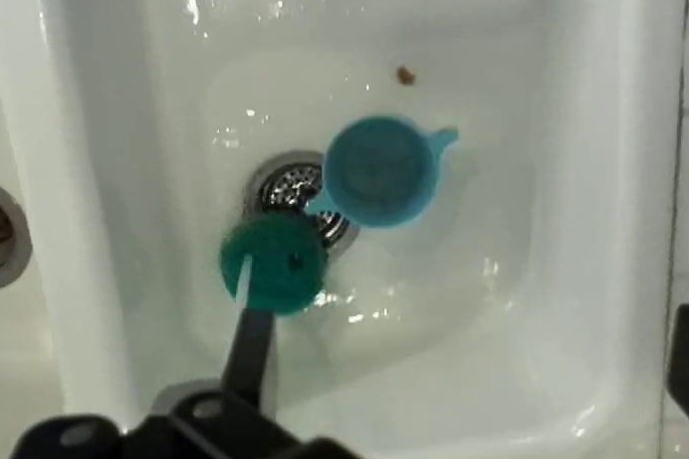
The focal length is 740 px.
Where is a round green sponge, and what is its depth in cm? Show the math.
Position in the image: (276, 237)
Opposite edges: (219, 263), (325, 263)
Size in pixels = 325 − 219 = 106 px
True size ≈ 9.9 cm
Depth = focal length × true size / size in pixels = 740 × 9.9 / 106 = 69.1 cm
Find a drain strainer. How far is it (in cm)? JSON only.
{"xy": [285, 182], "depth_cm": 68.8}
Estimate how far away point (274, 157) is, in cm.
68.0
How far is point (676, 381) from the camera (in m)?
0.160
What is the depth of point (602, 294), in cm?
53.1
